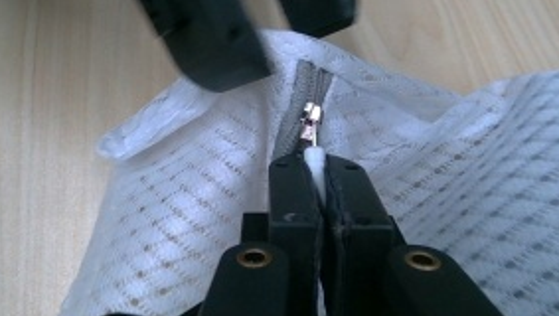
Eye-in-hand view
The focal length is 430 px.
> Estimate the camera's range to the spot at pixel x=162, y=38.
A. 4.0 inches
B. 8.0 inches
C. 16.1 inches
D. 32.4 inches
A.
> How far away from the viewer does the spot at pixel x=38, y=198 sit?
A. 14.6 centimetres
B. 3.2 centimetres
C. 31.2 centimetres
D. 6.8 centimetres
A.
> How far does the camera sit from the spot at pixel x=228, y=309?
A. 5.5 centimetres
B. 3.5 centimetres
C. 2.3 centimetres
A.
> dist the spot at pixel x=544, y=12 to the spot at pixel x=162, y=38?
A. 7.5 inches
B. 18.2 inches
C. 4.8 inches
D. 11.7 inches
A.
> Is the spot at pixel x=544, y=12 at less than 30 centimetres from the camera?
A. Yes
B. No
A.
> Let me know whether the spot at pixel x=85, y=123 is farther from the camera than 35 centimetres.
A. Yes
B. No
B.
